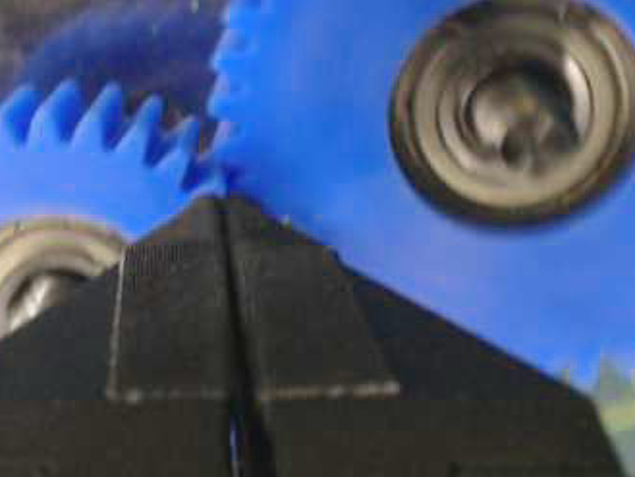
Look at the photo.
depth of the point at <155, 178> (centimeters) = 16.2
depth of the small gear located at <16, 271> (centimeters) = 16.8
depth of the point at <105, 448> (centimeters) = 8.8
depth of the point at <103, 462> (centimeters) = 8.6
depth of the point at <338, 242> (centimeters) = 17.4
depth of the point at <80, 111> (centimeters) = 17.3
